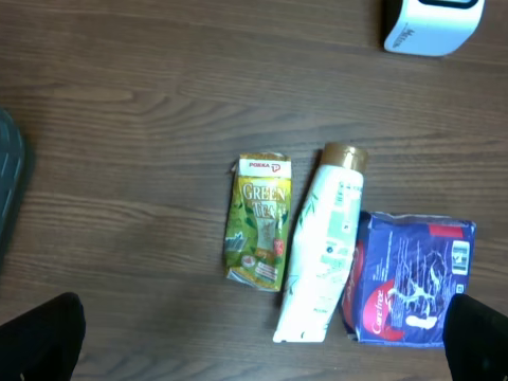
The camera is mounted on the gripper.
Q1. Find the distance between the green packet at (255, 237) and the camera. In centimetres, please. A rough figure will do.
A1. From where the picture was taken, the green packet at (255, 237) is about 34 centimetres away.

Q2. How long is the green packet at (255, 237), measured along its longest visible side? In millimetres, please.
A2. The overall length of the green packet at (255, 237) works out to 129 millimetres.

